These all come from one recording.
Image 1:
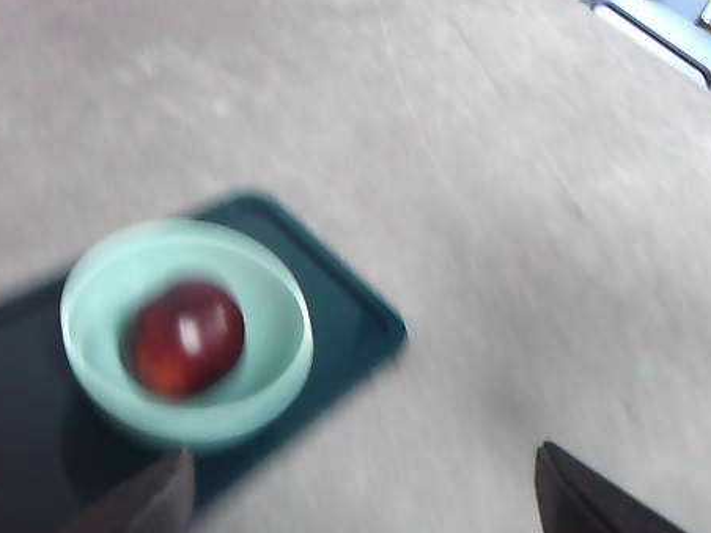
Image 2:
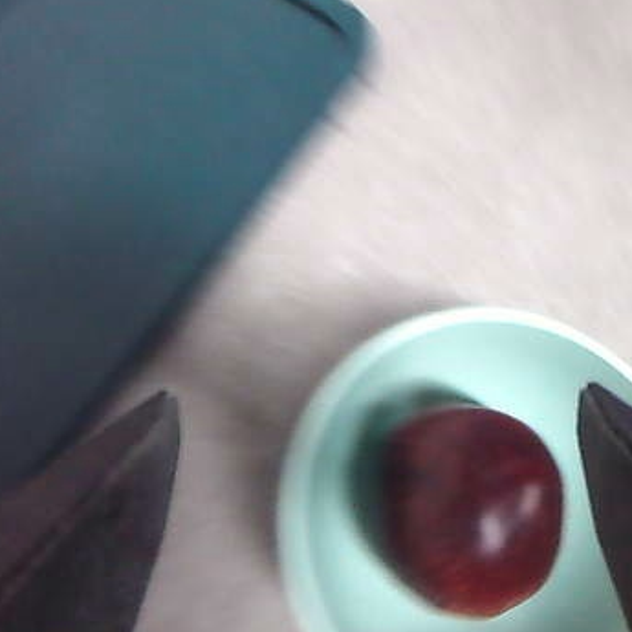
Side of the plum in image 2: right.
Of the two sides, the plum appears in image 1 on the left.
